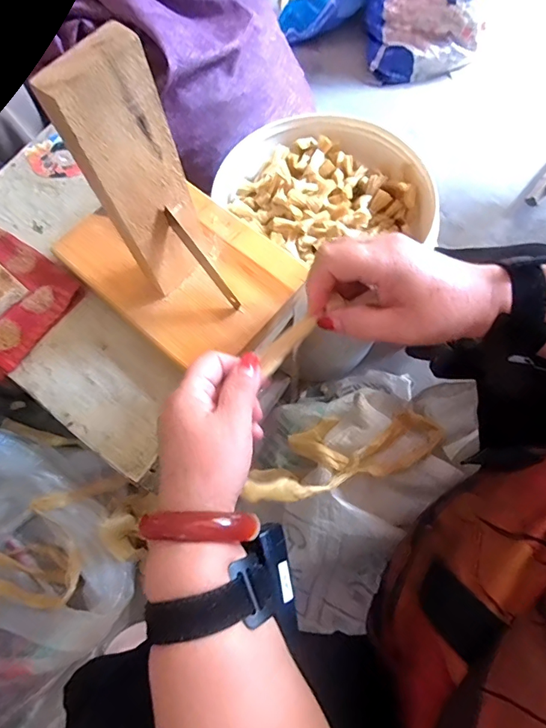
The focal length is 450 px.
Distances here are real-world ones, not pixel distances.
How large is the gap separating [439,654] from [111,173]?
352 millimetres

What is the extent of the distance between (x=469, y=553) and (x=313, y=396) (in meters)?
0.560

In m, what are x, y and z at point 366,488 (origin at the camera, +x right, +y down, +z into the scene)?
(0.116, 0.155, 0.556)

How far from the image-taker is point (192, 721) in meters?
0.222

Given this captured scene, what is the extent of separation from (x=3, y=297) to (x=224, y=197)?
1.153 ft

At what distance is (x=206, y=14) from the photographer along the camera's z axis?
2.269 ft

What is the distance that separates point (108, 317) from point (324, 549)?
35.5 centimetres

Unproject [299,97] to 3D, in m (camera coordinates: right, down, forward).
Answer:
(0.049, -0.496, 0.837)

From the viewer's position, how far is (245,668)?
234 millimetres

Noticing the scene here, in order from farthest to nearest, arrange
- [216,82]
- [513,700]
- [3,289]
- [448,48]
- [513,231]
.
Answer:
[448,48] → [513,231] → [216,82] → [3,289] → [513,700]

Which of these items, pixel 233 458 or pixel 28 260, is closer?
pixel 233 458

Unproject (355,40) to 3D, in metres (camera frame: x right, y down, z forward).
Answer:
(0.221, -0.863, 1.198)

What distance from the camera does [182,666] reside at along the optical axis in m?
0.228

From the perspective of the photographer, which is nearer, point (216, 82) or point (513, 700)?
point (513, 700)

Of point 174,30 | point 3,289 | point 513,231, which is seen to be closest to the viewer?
point 3,289

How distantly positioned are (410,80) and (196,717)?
132.8cm

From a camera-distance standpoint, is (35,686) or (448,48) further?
(448,48)

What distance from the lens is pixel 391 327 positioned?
29.0cm

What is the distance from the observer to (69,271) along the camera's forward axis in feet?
1.374

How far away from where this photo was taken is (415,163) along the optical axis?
0.613m

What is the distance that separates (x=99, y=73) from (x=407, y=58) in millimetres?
1130

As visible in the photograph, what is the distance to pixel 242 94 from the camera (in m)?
0.704

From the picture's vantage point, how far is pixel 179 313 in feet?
1.272
